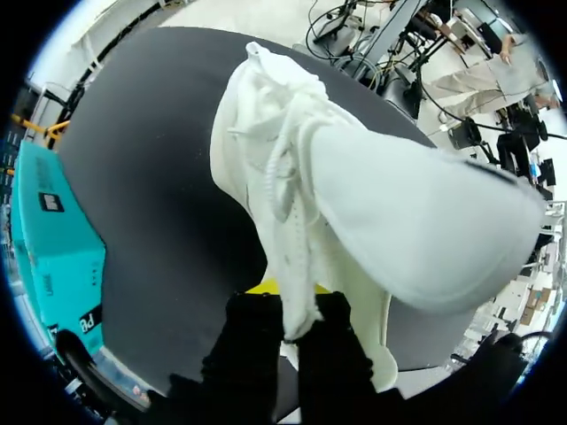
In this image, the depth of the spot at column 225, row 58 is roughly 204 mm.
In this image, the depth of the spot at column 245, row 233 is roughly 198 mm.
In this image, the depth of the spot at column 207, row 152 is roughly 197 mm.
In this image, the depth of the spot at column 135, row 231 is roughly 183 mm.
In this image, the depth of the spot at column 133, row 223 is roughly 183 mm.
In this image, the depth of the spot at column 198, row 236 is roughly 192 mm.
